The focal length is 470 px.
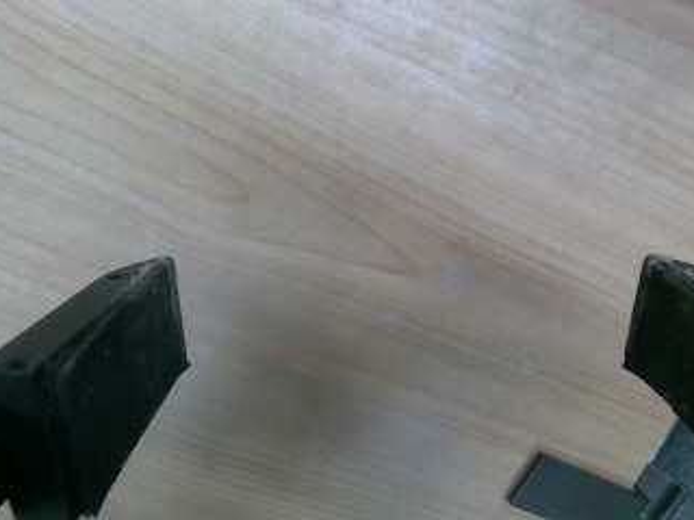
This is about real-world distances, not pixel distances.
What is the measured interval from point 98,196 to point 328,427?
89 mm

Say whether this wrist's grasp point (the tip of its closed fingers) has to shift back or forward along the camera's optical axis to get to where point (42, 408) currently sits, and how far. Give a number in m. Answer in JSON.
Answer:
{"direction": "back", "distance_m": 0.055}

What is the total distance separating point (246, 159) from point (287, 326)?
0.046 metres

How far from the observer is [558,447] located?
143 millimetres

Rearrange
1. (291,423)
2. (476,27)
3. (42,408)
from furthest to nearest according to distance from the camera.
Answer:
1. (291,423)
2. (476,27)
3. (42,408)

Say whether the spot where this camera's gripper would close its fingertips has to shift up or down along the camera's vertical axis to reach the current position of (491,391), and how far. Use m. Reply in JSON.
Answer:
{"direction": "down", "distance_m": 0.031}

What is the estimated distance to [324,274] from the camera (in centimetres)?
12.8

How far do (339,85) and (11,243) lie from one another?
3.68 inches

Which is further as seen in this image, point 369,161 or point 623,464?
point 623,464

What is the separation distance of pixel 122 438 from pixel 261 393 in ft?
0.217

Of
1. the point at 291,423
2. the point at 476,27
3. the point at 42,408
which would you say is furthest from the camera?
the point at 291,423

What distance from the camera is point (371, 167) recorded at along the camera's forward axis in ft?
0.398

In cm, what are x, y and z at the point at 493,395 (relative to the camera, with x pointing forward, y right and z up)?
(13.8, 4.4, -4.1)

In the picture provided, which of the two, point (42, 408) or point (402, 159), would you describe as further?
point (402, 159)

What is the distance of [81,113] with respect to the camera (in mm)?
118

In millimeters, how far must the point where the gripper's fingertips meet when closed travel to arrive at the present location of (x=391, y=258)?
19

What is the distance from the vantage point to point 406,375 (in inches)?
5.37

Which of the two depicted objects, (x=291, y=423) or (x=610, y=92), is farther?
(x=291, y=423)

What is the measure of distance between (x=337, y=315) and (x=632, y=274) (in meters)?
0.085

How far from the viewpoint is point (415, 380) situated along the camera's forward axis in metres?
0.137

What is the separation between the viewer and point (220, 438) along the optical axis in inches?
5.54

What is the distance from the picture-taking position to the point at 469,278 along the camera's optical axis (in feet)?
0.423

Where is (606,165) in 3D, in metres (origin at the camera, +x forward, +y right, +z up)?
(0.122, 0.070, 0.025)

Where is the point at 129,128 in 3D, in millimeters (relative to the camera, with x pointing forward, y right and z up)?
(119, -53, 32)

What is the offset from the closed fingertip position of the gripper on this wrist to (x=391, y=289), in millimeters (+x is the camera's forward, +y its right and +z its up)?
(18, -4, 0)

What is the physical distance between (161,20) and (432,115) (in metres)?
0.068

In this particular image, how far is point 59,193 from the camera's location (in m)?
0.123
